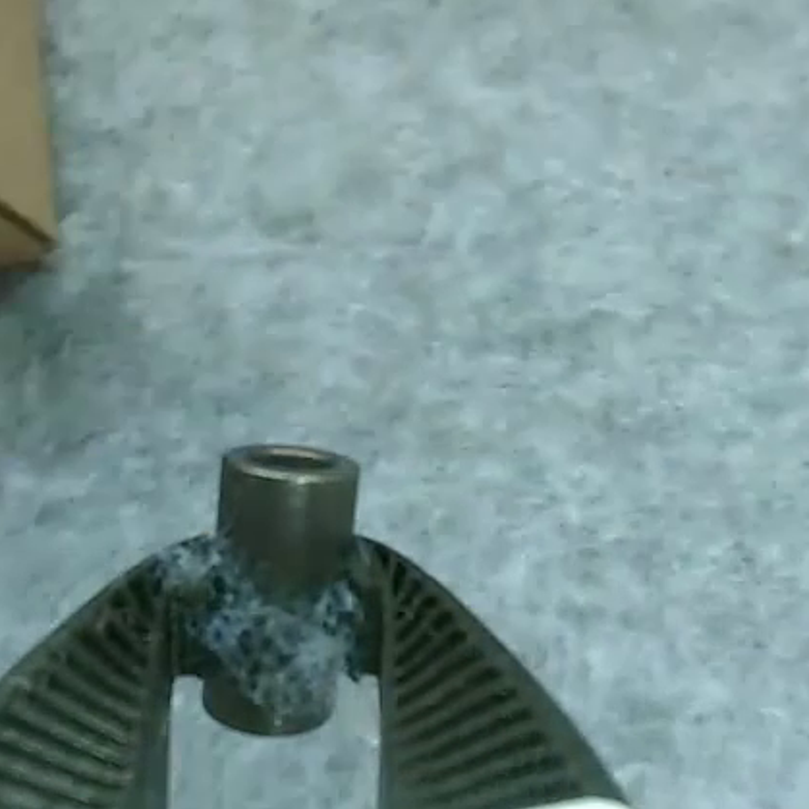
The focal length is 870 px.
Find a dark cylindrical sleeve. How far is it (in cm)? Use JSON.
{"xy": [288, 493], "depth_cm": 10.4}
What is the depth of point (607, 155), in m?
0.165
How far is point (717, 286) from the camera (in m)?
0.156
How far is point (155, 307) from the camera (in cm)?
18.0
